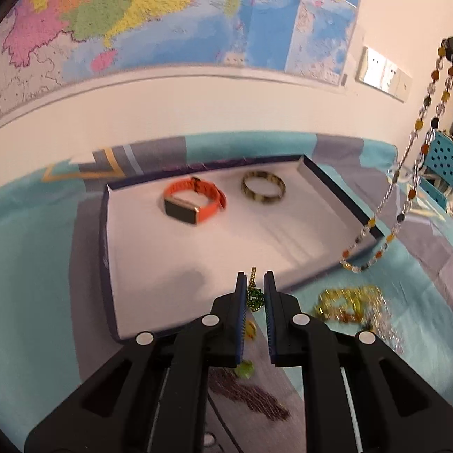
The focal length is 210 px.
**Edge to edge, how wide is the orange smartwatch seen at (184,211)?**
About 6.8 centimetres

